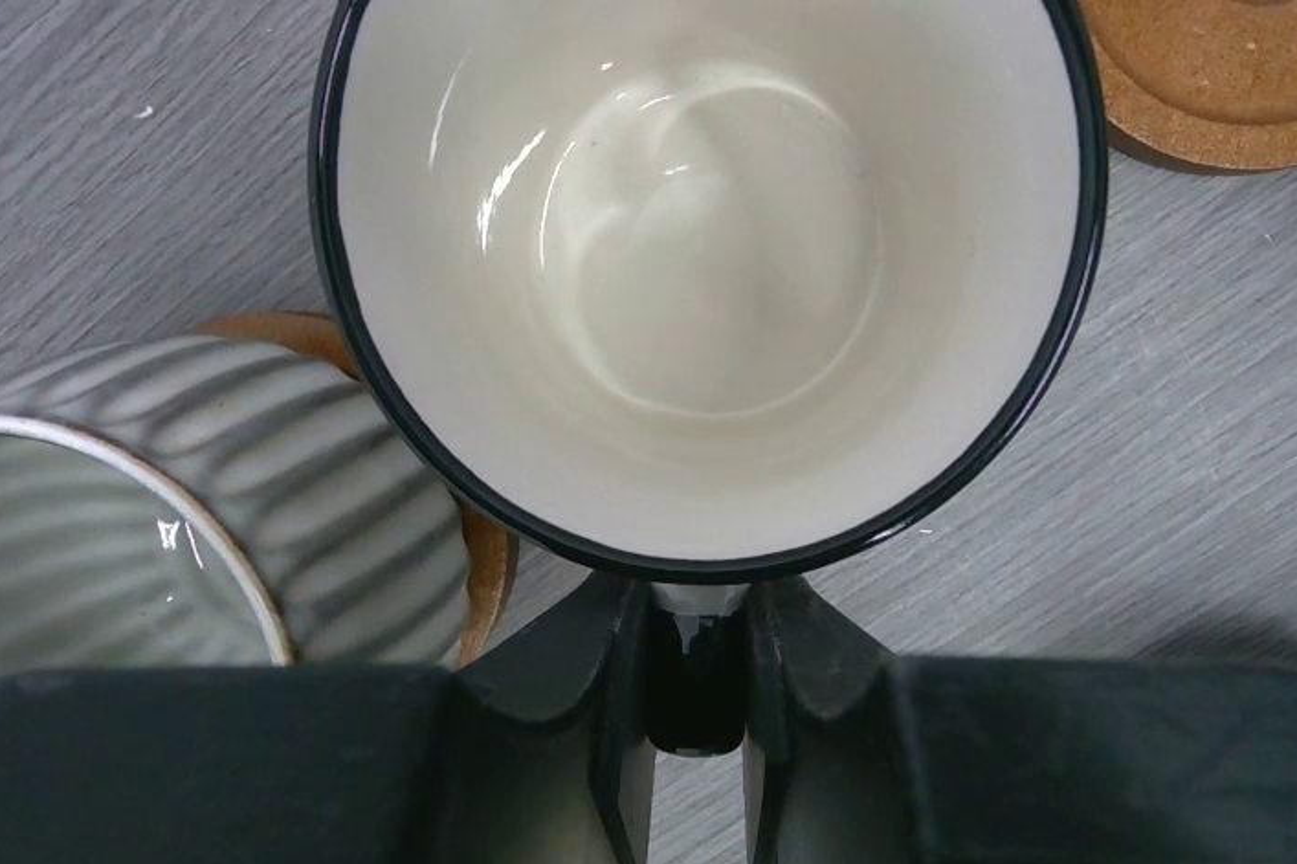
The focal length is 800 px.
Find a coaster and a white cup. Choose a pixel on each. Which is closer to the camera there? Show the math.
Coaster: pixel (1272, 74), depth ≈ 16.9 cm
White cup: pixel (703, 276), depth ≈ 11.1 cm
Depths: 11.1 < 16.9
Closer: white cup
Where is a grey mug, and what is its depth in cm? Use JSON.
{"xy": [98, 496], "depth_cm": 17.3}
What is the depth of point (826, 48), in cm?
9.9
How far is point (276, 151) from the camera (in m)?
0.188
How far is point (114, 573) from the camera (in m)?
0.185
